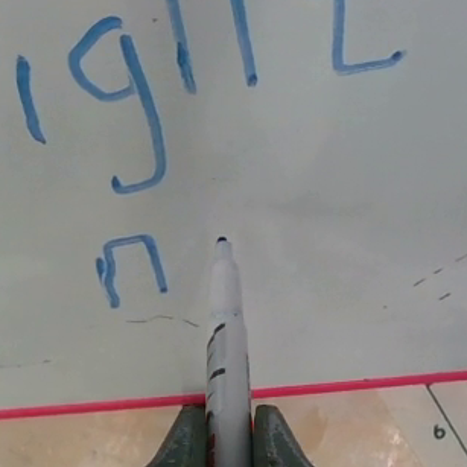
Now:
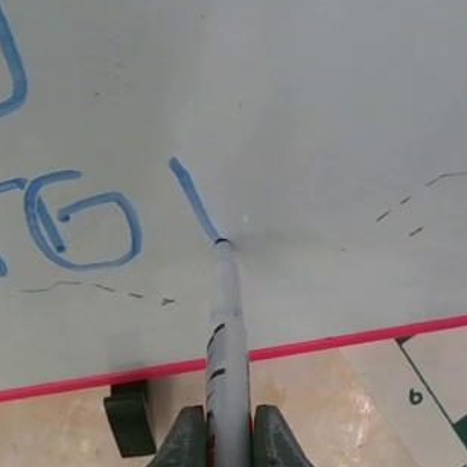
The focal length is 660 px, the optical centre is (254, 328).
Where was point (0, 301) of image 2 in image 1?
[109, 327]
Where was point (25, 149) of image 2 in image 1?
[152, 212]
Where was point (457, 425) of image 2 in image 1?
out of view
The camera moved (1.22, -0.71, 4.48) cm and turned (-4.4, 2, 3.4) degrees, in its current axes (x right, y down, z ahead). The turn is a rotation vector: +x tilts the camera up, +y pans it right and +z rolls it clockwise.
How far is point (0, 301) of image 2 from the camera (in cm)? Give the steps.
In image 1: (109, 327)
Lens distortion: small
Corrected for the turn = (109, 327) rotated by (4.4, -2, -3.4) degrees = (83, 285)
Shift in x = 83 - 0 = 83 px
Pixels from centre = 83 - 254 = -171 px
Depth = (focal length · move right - pixels from centre · move ahead) / shift = (660 · 1.22 - (-171) · 4.48) / 83 = (805.2 - (-766.08)) / 83 = 1571.28 / 83 = 18.9 cm
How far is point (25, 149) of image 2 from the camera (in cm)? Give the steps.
In image 1: (152, 212)
Lens distortion: small
Corrected for the turn = (152, 212) rotated by (4.4, -2, -3.4) degrees = (118, 165)
Shift in x = 118 - 25 = 93 px
Pixels from centre = 118 - 254 = -136 px
Depth = (focal length · move right - pixels from centre · move ahead) / shift = (660 · 1.22 - (-136) · 4.48) / 93 = (805.2 - (-609.28)) / 93 = 1414.48 / 93 = 15.2 cm
